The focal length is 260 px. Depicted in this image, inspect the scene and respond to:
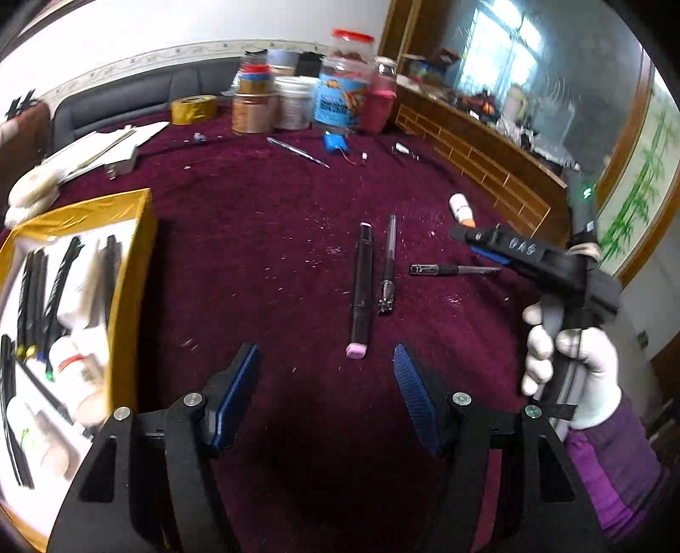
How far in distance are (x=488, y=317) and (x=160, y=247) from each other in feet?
1.09

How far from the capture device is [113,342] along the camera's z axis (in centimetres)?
11.0

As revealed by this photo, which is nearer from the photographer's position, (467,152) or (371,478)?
(371,478)

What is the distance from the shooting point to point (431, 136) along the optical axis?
1019mm

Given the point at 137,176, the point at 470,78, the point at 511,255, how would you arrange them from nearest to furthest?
the point at 511,255 → the point at 137,176 → the point at 470,78

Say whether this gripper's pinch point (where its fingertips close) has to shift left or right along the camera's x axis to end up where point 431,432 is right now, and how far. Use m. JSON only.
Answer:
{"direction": "right", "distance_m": 0.032}

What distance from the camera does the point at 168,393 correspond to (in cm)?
13.8

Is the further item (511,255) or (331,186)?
(331,186)

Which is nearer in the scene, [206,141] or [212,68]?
[206,141]

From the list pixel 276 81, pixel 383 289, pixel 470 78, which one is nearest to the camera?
pixel 383 289

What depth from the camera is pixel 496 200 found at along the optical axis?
2.684 ft

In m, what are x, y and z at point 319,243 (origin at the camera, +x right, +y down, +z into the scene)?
(-0.007, -0.035, 0.254)

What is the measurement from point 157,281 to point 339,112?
42.7 cm

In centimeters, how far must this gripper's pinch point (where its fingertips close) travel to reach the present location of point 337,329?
6.7

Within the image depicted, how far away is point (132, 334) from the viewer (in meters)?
0.14

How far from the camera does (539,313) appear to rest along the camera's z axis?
0.524 ft

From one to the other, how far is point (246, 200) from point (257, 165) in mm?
93

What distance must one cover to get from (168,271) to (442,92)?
4.733 ft

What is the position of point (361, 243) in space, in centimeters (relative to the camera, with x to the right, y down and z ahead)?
(3.3, -3.4, 24.5)

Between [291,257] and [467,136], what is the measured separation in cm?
102.5

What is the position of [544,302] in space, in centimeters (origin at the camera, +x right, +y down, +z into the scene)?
(17.3, 1.8, 15.3)

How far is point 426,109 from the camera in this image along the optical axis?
995 mm

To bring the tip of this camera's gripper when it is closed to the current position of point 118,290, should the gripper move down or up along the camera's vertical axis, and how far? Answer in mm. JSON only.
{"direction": "up", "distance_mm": 28}

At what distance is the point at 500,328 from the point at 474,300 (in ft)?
0.14

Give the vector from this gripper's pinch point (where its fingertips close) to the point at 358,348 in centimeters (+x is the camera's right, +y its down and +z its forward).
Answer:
(2.2, 1.2, 4.3)

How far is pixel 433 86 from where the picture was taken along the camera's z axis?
0.97 metres

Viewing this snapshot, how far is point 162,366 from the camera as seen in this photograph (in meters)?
0.15
